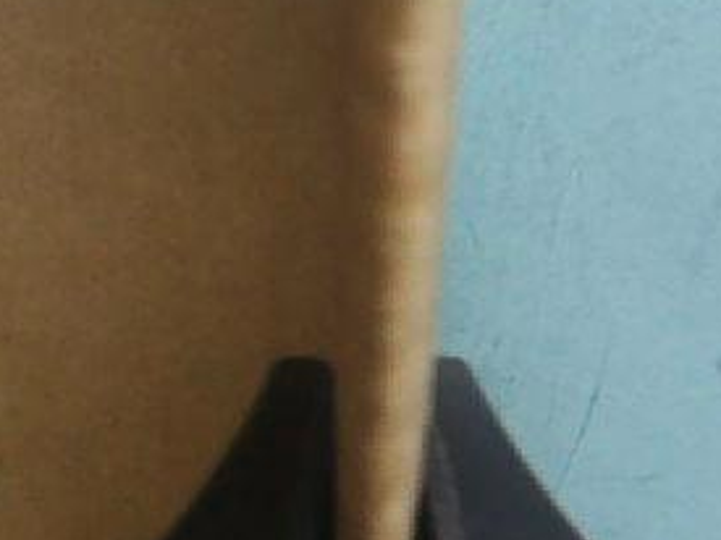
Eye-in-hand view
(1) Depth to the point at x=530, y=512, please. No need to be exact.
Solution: Relative to the camera, the point at x=530, y=512 sits at a depth of 95 millimetres.
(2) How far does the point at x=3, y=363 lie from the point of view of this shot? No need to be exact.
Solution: As far as I can tell, the point at x=3, y=363 is 188 millimetres from the camera.
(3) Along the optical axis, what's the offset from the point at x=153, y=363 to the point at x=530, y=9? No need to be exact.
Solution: The range offset of the point at x=530, y=9 beyond the point at x=153, y=363 is 205 millimetres.
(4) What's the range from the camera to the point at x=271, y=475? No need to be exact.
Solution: Relative to the camera, the point at x=271, y=475 sits at a depth of 98 millimetres.
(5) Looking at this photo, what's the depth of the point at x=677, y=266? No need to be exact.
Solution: The distance from the camera to the point at x=677, y=266 comes out to 377 millimetres.
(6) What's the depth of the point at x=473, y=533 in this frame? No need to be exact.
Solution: Relative to the camera, the point at x=473, y=533 sits at a depth of 92 millimetres.
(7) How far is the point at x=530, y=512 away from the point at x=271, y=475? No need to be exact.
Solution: The distance separating the point at x=530, y=512 and the point at x=271, y=475 is roughly 19 millimetres.
